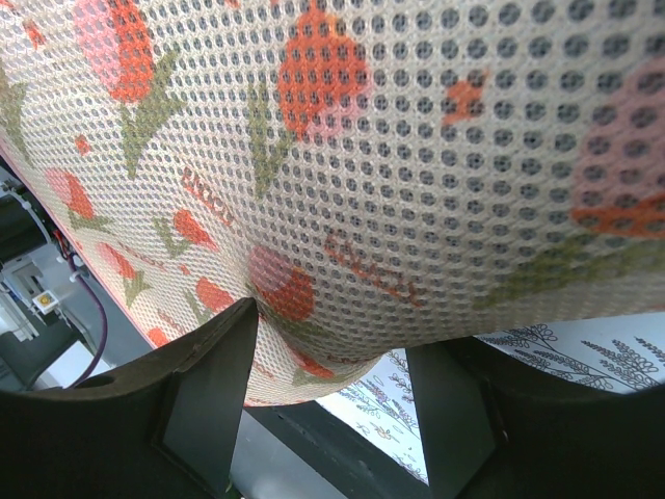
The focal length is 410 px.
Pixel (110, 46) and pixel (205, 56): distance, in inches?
The estimated distance from pixel (205, 56) to pixel (110, 46) is 1.2in.
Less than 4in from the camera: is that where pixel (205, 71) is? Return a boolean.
true
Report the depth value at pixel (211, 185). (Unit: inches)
The z-distance from the camera to pixel (211, 185) is 4.1in.
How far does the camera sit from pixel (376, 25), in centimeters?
The camera sees pixel (376, 25) at a depth of 6.0cm.
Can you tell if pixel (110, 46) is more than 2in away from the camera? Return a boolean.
true
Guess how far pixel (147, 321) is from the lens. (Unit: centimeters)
Pixel (147, 321) appears at a camera distance of 21.6cm.
